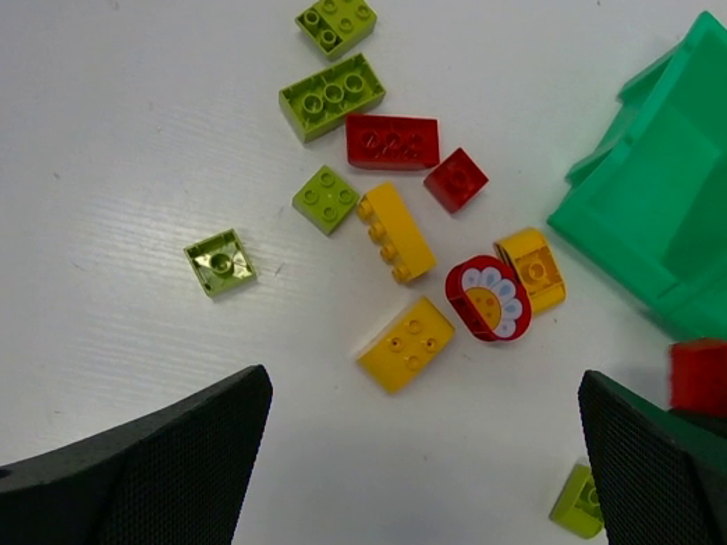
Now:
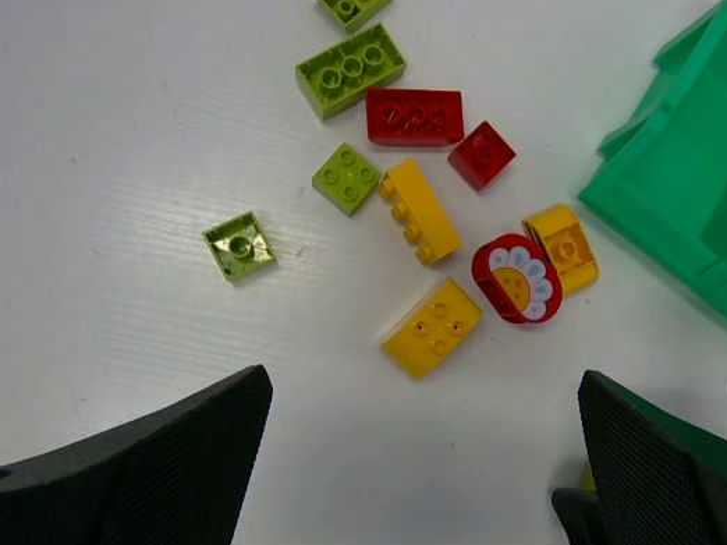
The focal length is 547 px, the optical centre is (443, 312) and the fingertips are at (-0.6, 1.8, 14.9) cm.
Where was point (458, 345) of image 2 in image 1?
[431, 361]
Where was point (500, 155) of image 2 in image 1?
[473, 180]
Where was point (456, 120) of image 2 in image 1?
[432, 146]
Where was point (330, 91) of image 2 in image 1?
[312, 115]
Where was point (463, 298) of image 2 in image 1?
[436, 316]
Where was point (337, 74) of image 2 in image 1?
[319, 100]
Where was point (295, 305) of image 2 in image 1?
[274, 321]
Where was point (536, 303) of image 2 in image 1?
[507, 321]
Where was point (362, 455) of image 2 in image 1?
[338, 468]
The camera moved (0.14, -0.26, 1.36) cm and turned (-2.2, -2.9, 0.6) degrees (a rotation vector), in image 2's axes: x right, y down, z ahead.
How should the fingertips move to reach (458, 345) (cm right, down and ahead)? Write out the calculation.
Match in image 1: (431, 361)
Lens distortion: small
Corrected for the turn = (431, 361) rotated by (2.2, 2.9, -0.6) degrees = (459, 340)
Shift in y = 340 - 345 = -5 px, too small to triangulate
Estimated depth: about 37.4 cm
Right of the camera = (x - centre x) * depth / focal length = (458 - 443) * 37.4 / 547 = 1.0 cm
Down from the camera = (y - centre y) * depth / focal length = (345 - 312) * 37.4 / 547 = 2.3 cm
Offset = (right, down, depth) - fingertips = (1.0, 2.3, 37.4) - (-0.6, 1.8, 14.9) = (1.6, 0.5, 22.5) cm
Would the fingertips close on that exact spot? no
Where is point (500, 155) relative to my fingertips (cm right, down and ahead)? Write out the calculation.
Match in image 1: (473, 180)
Lens distortion: small
Corrected for the turn = (473, 180) rotated by (2.2, 2.9, -0.6) degrees = (500, 157)
Shift in y = 157 - 155 = 2 px, too small to triangulate
Estimated depth: about 36.7 cm
Right of the camera = (x - centre x) * depth / focal length = (500 - 443) * 36.7 / 547 = 3.8 cm
Down from the camera = (y - centre y) * depth / focal length = (155 - 312) * 36.7 / 547 = -10.5 cm
Offset = (right, down, depth) - fingertips = (3.8, -10.5, 36.7) - (-0.6, 1.8, 14.9) = (4.4, -12.3, 21.8) cm
Would the fingertips close on that exact spot? no
